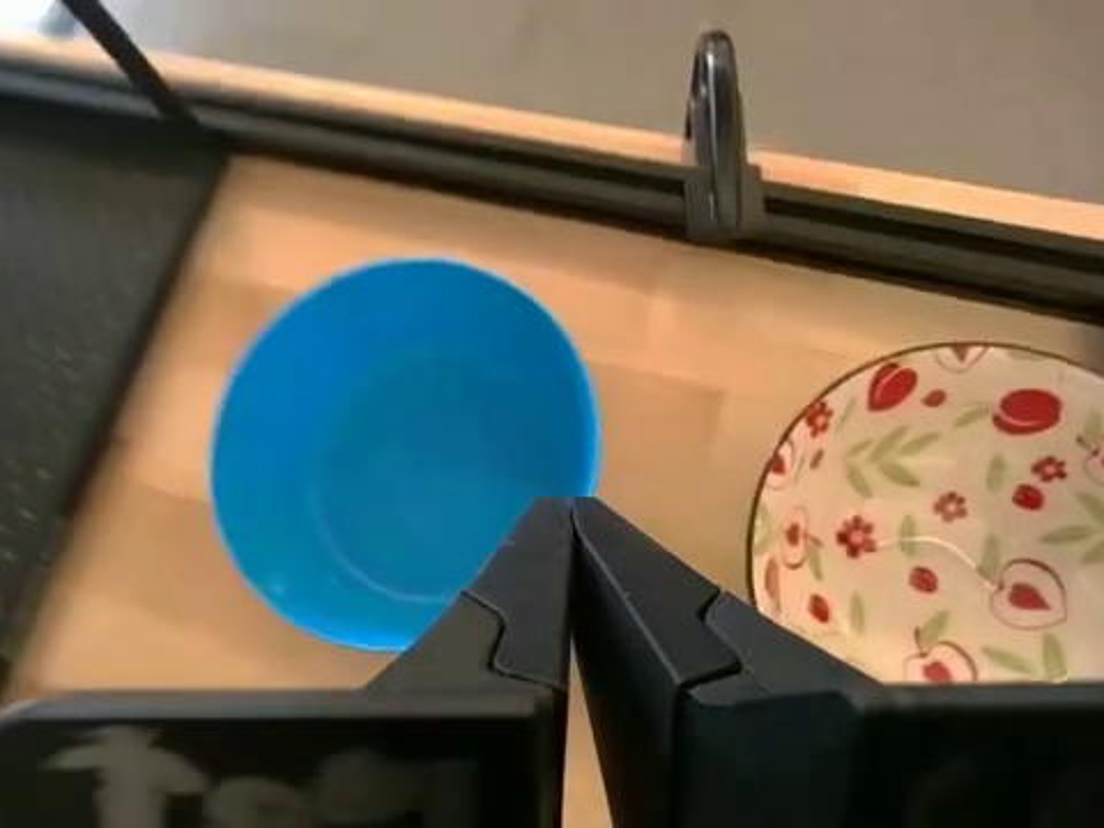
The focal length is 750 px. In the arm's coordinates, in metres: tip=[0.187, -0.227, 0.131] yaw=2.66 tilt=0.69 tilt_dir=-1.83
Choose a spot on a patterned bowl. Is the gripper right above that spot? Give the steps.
Patterned bowl: pixel (1003, 525)
Going straight down, the gripper lands at: (621, 598)
Offset right in the picture ≈ 0.119 m
Offset up in the picture ≈ 0.020 m
Picture right, in the arm's axes = (cos(yaw), sin(yaw)) = (cos(2.66), sin(2.66)) = (-0.886, 0.463)
Picture up, in the arm's axes = (-sin(yaw), cos(yaw)) = (-0.463, -0.886)
Move = offset right * picture right + offset up * picture up = 0.119 * (-0.886, 0.463) + 0.020 * (-0.463, -0.886) = (-0.115, 0.037) m
Goal = tip + move = (0.187, -0.227) + (-0.115, 0.037) = (0.072, -0.190) m
Distance to move = sqrt((-0.115)^2 + 0.037^2) = 0.121 m
Lined up (within 0.02 m)? 0.121 >= 0.02, so no
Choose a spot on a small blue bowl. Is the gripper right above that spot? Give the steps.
Small blue bowl: pixel (410, 410)
Going straight down, the gripper lands at: (621, 598)
Offset right in the picture ≈ -0.069 m
Offset up in the picture ≈ 0.063 m
Picture right, in the arm's axes = (cos(yaw), sin(yaw)) = (cos(2.66), sin(2.66)) = (-0.886, 0.463)
Picture up, in the arm's axes = (-sin(yaw), cos(yaw)) = (-0.463, -0.886)
Move = offset right * picture right + offset up * picture up = -0.069 * (-0.886, 0.463) + 0.063 * (-0.463, -0.886) = (0.032, -0.088) m
Goal = tip + move = (0.187, -0.227) + (0.032, -0.088) = (0.219, -0.315) m
Distance to move = sqrt(0.032^2 + (-0.088)^2) = 0.094 m
Lined up (within 0.02 m)? 0.094 >= 0.02, so no
